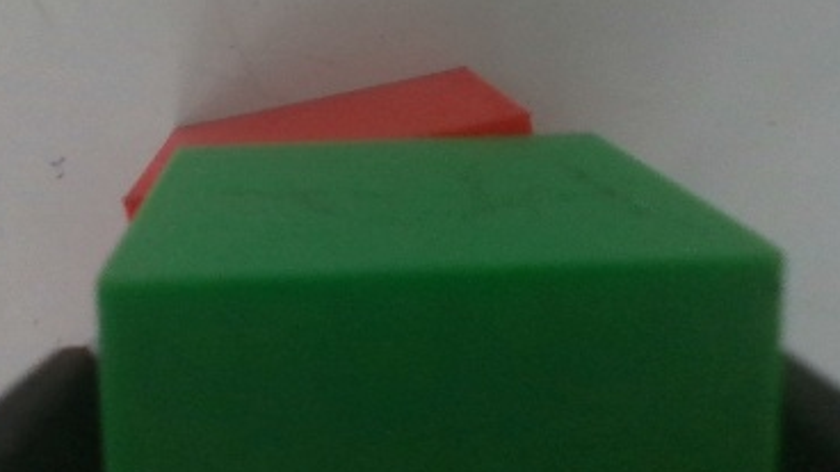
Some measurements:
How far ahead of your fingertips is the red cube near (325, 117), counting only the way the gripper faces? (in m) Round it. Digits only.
0.06

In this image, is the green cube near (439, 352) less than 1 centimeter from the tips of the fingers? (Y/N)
N.

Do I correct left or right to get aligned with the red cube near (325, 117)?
left

